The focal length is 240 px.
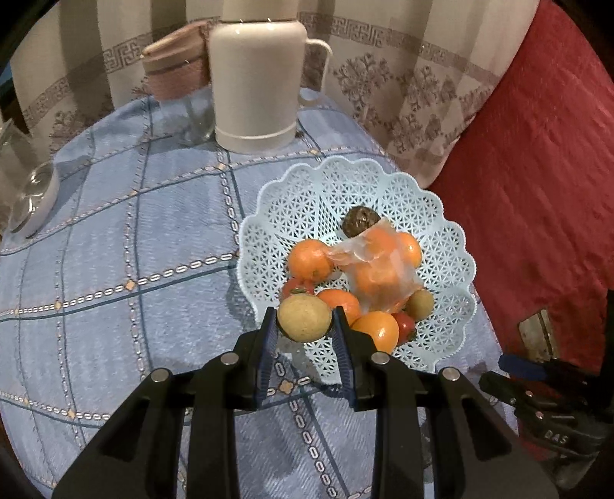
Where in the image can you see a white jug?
[255,85]

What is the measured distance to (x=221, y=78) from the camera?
0.676 ft

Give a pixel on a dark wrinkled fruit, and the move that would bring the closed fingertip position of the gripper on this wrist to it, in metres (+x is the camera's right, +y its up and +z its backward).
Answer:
[360, 221], offset (0.054, 0.066, -0.095)

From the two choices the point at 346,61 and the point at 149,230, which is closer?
the point at 149,230

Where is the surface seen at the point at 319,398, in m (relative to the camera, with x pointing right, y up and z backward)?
(0.012, -0.120, -0.168)

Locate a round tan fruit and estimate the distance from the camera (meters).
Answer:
[304, 318], 0.109 meters

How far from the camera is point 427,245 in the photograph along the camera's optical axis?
230mm

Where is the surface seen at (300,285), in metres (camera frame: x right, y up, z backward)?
(-0.004, -0.025, -0.182)

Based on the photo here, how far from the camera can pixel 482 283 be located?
763 mm

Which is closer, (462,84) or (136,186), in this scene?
(136,186)

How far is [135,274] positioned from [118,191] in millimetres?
139

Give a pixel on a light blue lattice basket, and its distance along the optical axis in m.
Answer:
(438, 217), 0.221 m

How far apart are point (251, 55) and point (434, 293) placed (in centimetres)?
31.0

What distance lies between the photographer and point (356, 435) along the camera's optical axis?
153 mm

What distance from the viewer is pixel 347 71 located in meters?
0.40

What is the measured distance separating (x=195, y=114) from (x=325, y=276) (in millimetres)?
301

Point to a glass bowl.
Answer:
[35, 200]

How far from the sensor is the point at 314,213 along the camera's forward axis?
0.786ft

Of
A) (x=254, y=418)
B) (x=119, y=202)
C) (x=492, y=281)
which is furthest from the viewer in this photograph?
(x=492, y=281)

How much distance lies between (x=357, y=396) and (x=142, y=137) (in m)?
0.44

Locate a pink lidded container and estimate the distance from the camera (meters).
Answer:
[177, 69], 0.178 meters

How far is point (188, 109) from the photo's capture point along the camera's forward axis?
10.54 inches

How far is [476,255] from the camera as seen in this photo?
781 mm
